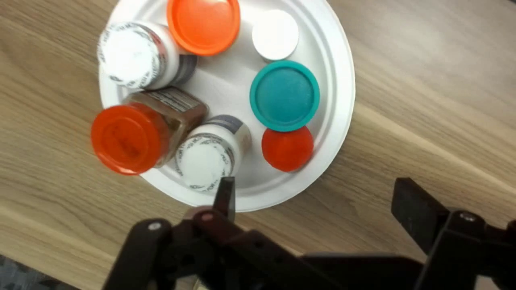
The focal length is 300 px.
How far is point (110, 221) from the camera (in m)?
0.324
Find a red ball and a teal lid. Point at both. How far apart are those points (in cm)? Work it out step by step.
Red ball: pixel (287, 150), depth ≈ 24.0 cm
Teal lid: pixel (284, 96), depth ≈ 22.0 cm
Difference in the image plane ≈ 4.1 cm
Depth difference = 24.0 − 22.0 = 2.0 cm
Total distance = √(difference in the image plane² + depth difference²) = √(4.1² + 2.0²) = 4.6 cm
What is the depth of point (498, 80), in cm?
24.9
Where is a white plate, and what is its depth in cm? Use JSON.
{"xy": [341, 92], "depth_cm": 24.8}
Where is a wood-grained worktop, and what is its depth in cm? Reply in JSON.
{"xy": [419, 104], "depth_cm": 26.1}
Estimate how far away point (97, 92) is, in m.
0.283
